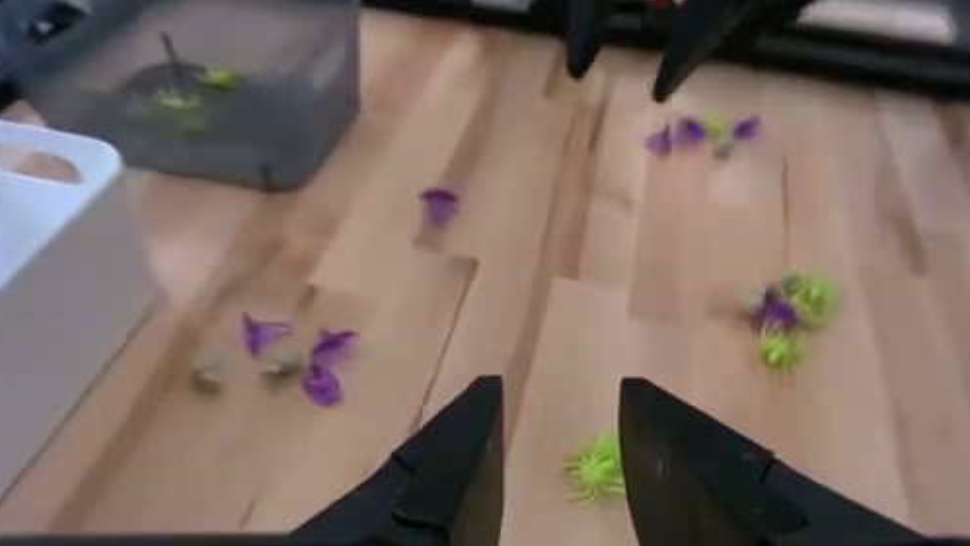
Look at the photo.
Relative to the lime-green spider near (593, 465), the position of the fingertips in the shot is higher.
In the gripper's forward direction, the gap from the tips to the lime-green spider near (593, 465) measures 14 cm.
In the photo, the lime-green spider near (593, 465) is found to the right of the gripper.
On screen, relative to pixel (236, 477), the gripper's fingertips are higher.
